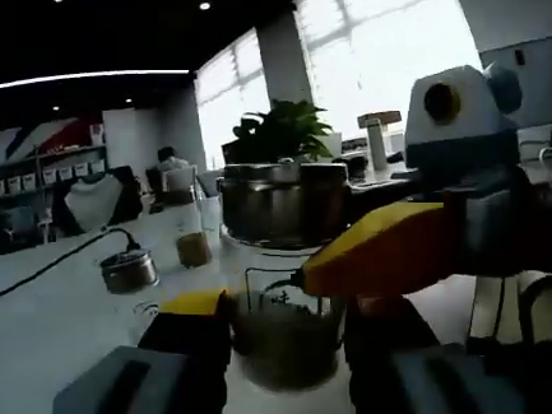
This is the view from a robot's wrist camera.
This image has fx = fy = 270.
Question: Please tell me the depth of pixel (281, 65) as seen from the camera. I need it in centimeters.
Answer: approximately 277.5 cm

Question: Which is the more faraway one, pixel (79, 149) or pixel (245, 353)?
Answer: pixel (79, 149)

Question: Pixel (418, 32) is how far from the camera, in centimeters?
Answer: approximately 169.2 cm

